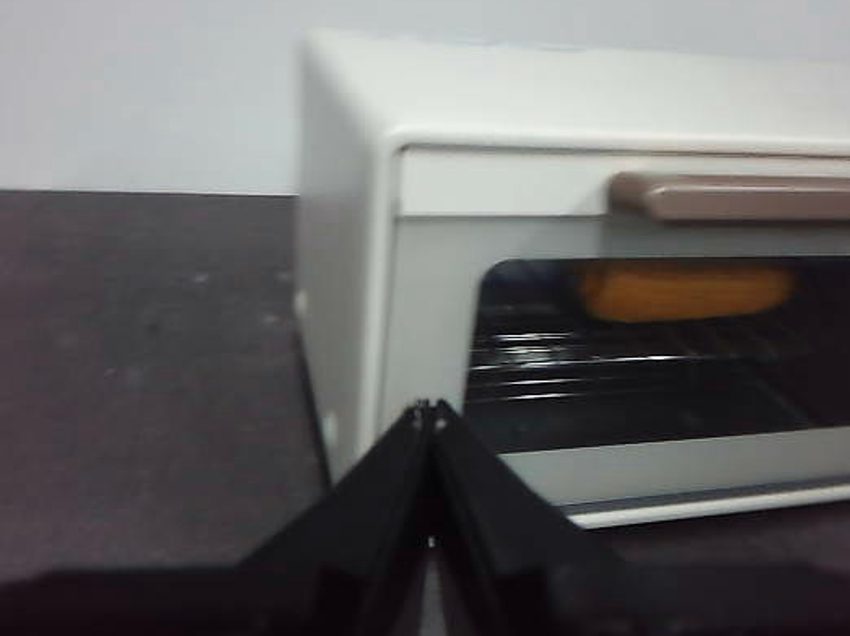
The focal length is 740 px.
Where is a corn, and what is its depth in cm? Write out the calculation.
Pixel: (686, 290)
Endpoints: (578, 294), (792, 288)
Size in pixels = √((792 - 578)² + (294 - 288)²) = 214 px
True size ≈ 11.3 cm
Distance = focal length × true size / size in pixels = 740 × 11.3 / 214 = 39.1 cm
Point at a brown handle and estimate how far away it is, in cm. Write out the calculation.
Pixel: (774, 196)
Endpoints: (771, 222), (772, 176)
Size in pixels = √((772 - 771)² + (222 - 176)²) = 46 px
True size ≈ 1.6 cm
Distance = focal length × true size / size in pixels = 740 × 1.6 / 46 = 25.7 cm
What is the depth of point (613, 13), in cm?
73.8
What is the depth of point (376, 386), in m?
0.274
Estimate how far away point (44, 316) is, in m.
0.498
